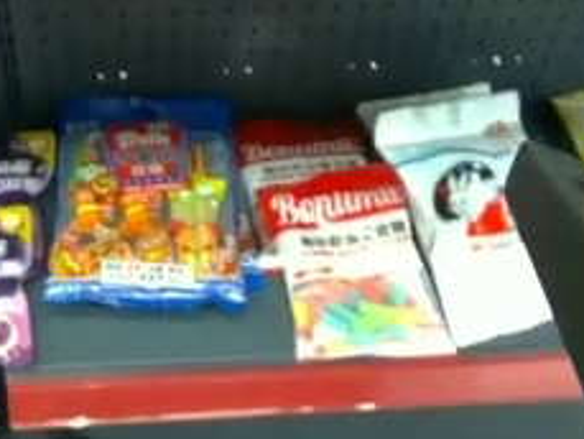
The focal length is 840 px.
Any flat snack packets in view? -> Yes.
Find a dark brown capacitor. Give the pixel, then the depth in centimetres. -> The camera can't see the dark brown capacitor from here.
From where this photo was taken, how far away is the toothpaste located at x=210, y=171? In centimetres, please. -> I can't spot any toothpaste.
